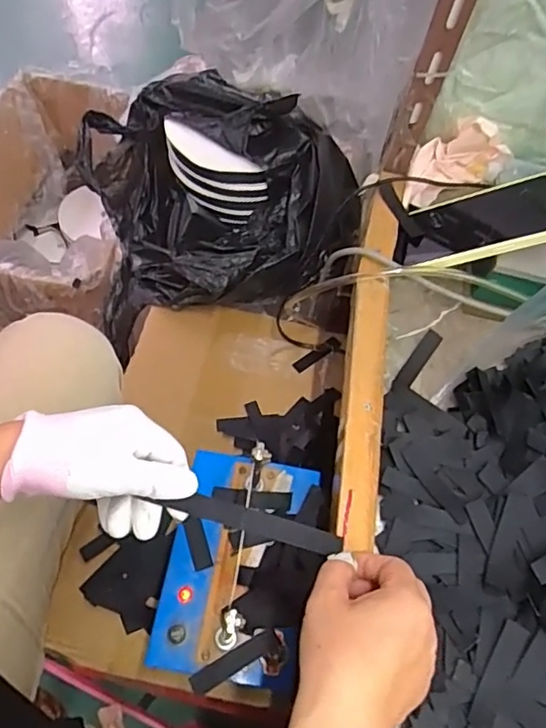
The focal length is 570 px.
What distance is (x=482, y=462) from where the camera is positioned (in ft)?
1.479

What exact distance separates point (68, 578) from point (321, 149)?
0.594 metres

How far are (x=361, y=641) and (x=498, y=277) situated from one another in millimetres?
350

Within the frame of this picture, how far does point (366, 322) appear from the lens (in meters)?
0.497

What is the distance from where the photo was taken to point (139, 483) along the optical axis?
0.370 m

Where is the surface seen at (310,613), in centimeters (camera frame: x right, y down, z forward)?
(2.1, 14.1, 32.2)

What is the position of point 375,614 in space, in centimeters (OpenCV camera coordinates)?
(5.6, 13.8, 31.3)

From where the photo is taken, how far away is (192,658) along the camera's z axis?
1.414ft

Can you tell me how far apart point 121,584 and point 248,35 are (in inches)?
22.50

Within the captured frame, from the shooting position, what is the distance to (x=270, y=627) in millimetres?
445

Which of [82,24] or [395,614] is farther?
[82,24]

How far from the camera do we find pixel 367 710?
0.948 ft

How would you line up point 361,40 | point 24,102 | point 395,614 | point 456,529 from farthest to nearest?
point 24,102, point 361,40, point 456,529, point 395,614

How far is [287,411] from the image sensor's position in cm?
67.3

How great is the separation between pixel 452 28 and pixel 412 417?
31.9 centimetres

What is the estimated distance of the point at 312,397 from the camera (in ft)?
2.257

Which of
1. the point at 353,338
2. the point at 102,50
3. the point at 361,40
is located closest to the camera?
the point at 353,338

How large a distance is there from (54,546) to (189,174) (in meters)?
0.486

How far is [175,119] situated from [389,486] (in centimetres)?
58.3

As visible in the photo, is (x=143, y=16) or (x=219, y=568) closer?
(x=219, y=568)

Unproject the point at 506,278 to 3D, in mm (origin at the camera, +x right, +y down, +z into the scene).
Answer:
(212, -78, 518)

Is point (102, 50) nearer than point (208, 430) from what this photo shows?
No

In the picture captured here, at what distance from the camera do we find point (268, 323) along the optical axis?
29.29 inches
